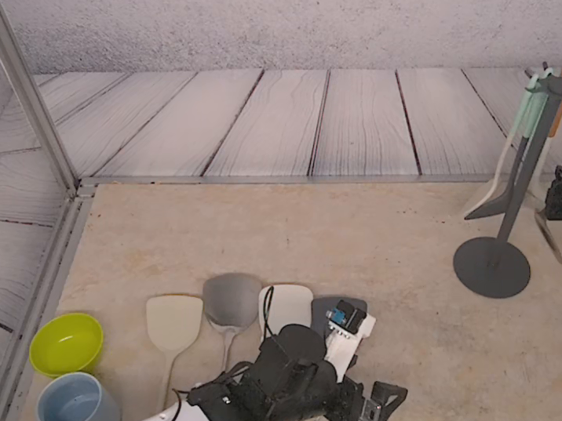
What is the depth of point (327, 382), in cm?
70.4
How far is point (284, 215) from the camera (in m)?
1.171
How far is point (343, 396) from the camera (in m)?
0.708
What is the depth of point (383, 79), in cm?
109.6
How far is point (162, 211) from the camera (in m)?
1.195
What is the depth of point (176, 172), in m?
1.266
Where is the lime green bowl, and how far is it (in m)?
(67, 342), 0.978 m
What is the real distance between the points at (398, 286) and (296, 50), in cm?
46.0
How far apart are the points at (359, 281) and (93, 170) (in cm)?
62.5
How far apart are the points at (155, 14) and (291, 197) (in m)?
0.429
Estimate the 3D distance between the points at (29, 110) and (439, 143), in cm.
79.2
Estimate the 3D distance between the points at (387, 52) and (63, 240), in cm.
72.2
